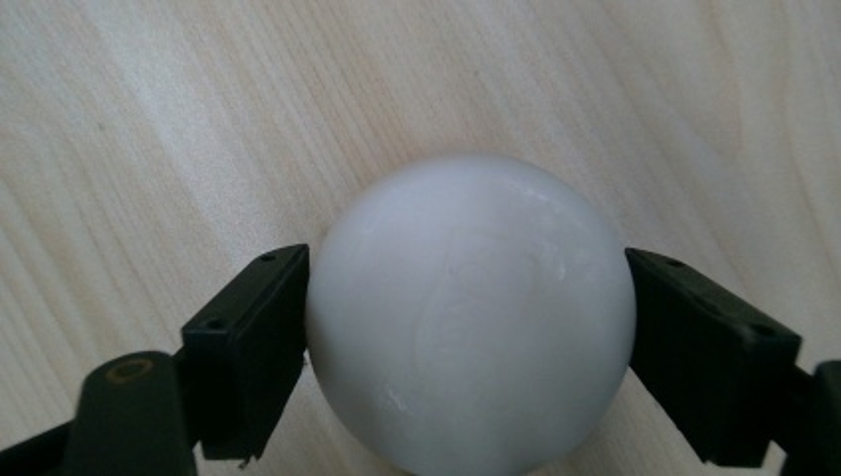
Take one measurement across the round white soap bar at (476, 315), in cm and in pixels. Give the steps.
Physical size ≈ 5.8 cm
Edge pixels: (308, 315), (633, 315)
Size in pixels = 633 − 308 = 325 px
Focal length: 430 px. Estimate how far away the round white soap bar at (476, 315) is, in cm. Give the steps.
Distance from the camera = focal length × physical size ÷ size in pixels = 430 × 5.8 ÷ 325 = 7.7 cm
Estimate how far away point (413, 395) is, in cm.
7.2
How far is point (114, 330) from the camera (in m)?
0.111
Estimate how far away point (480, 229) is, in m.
0.071
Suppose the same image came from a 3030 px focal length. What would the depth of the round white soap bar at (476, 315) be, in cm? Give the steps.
Distance from the camera = focal length × physical size ÷ size in pixels = 3030 × 5.8 ÷ 325 = 54.1 cm
